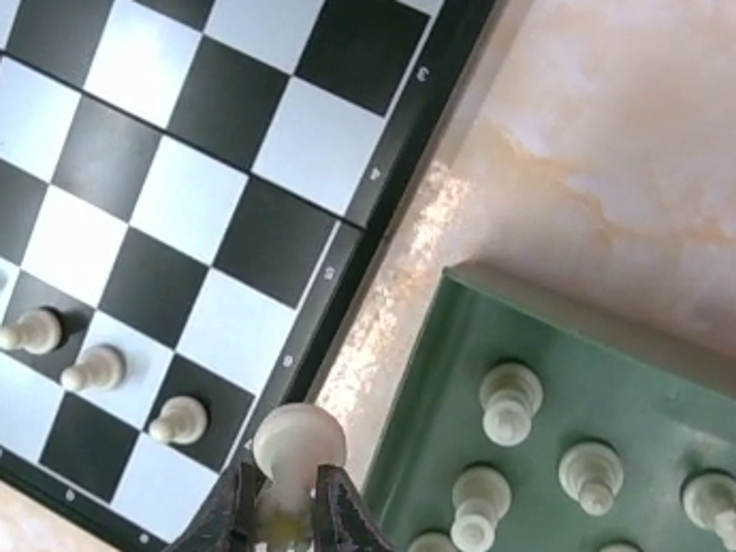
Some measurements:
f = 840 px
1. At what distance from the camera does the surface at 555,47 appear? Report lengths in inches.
Somewhere near 10.3 in.
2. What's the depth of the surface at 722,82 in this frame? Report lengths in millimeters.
I'd say 255 mm.
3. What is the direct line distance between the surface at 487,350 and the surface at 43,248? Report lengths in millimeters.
Looks like 153 mm.
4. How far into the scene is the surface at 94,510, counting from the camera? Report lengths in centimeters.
Somewhere near 28.7 cm.
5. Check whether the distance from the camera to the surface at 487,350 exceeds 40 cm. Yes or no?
no
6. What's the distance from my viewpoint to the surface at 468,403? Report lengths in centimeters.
The depth is 27.4 cm.
